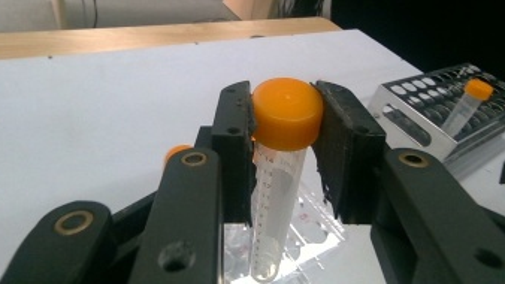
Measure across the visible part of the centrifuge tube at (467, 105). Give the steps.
Physical size: about 6.0 cm
Endpoints: (449, 133), (483, 82)
Apparent size = sqrt((483 - 449)^2 + (133 - 82)^2) = 61 px
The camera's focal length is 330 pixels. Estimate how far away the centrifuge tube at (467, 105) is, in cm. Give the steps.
Depth = focal length * physical size / apparent size = 330 * 6.0 / 61 = 32.5 cm
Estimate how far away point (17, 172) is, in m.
0.267
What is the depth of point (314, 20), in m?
0.761
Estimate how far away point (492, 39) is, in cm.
100.3
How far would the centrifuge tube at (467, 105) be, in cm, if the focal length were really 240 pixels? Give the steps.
Depth = focal length * physical size / apparent size = 240 * 6.0 / 61 = 23.6 cm
